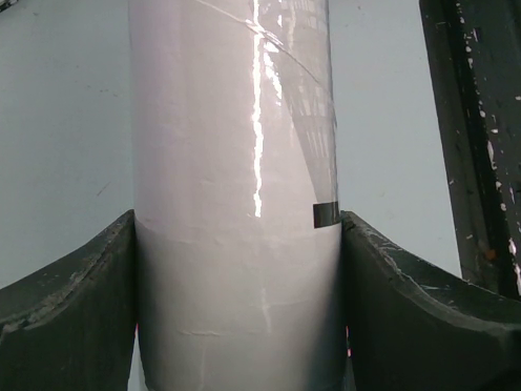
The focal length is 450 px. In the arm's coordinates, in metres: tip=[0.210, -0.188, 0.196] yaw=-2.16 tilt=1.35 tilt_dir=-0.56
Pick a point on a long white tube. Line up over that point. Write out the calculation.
Long white tube: pixel (231, 91)
Where the gripper would land: (243, 221)
Error right in the image: about 0.006 m, ignoring height (the point only appears left of the landing spot because of the viewpoint)
Error up in the image: about 0.013 m
Image right, in the arm's axes = (cos(yaw), sin(yaw)) = (cos(-2.16), sin(-2.16)) = (-0.556, -0.831)
Image up, in the arm's axes = (-sin(yaw), cos(yaw)) = (0.831, -0.556)
Move = error right * image right + error up * image up = 0.006 * (-0.556, -0.831) + 0.013 * (0.831, -0.556) = (0.007, -0.012) m
Goal = tip + move = (0.210, -0.188) + (0.007, -0.012) = (0.217, -0.200) m
Length of the move = sqrt(0.007^2 + (-0.012)^2) = 0.014 m
Lined up before moving (within 0.02 m)? 0.014 < 0.02, so yes
